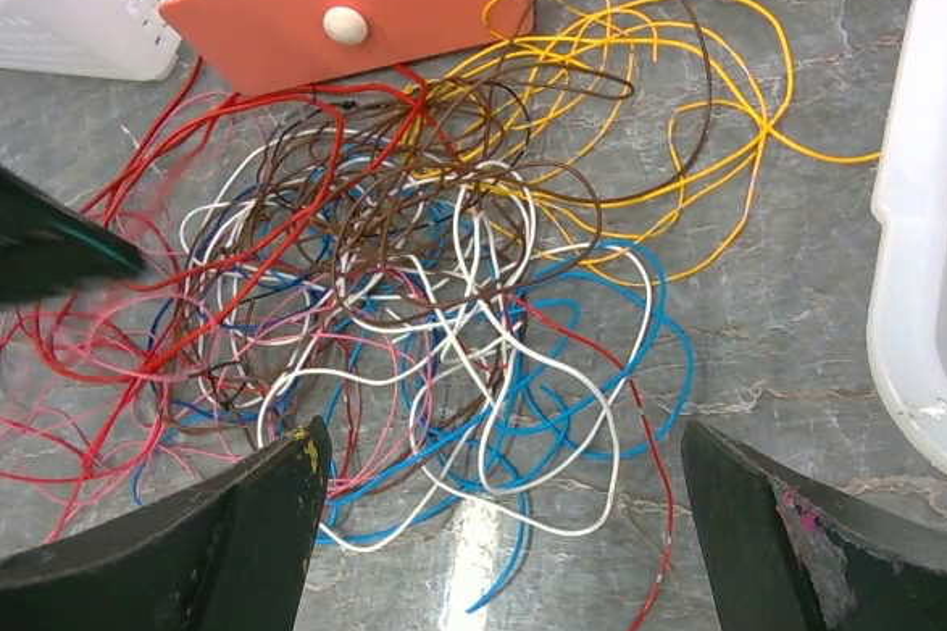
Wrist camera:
How far forward of the tool tip is the white basket @ [73, 18], along the tool axis? Tell me briefly. Close to 27.4 cm.
Is the gap between the fingertips and the orange box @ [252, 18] smaller than 70 cm? (Y/N) Y
How far to the side of the end effector does the white basket @ [73, 18] lie? Tell me briefly. 23.2 cm left, more or less.
